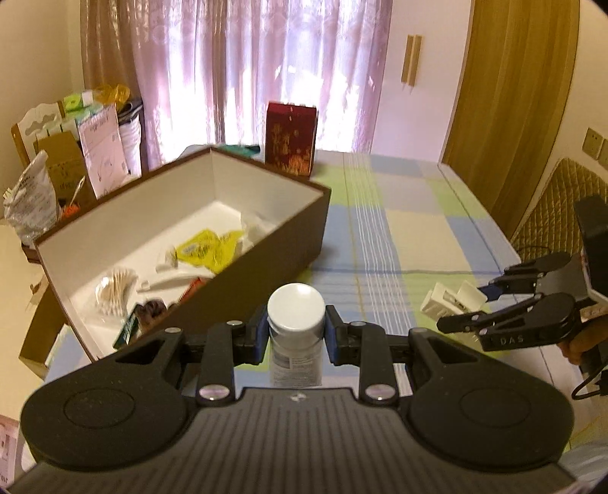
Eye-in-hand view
distance camera the open brown cardboard box seen at (266, 243)
A rough figure will do. -> 29 centimetres.
Looking at this photo, what's the depth of the white-capped tube seen at (295, 315)? A rough figure will do. -> 12 centimetres.
Which one is less deep in the scene, point (385, 172) or point (411, 351)? -> Point (411, 351).
depth from camera for point (361, 314)
A rough figure will do. -> 36 centimetres.
